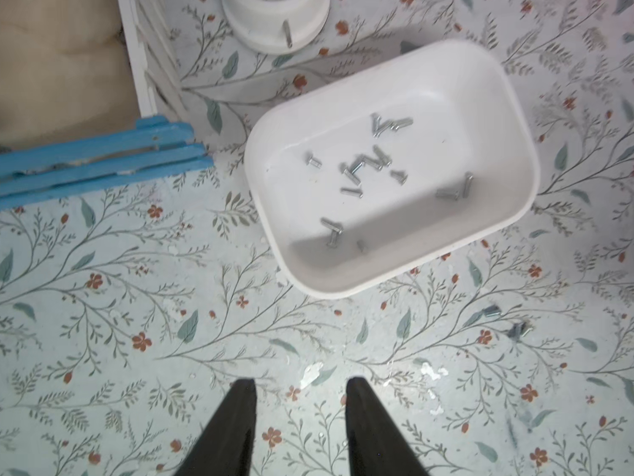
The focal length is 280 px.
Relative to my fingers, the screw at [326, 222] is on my right.
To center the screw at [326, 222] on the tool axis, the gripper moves 20 millimetres to the right and 39 millimetres down.
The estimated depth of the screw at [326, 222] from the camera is 300 millimetres.
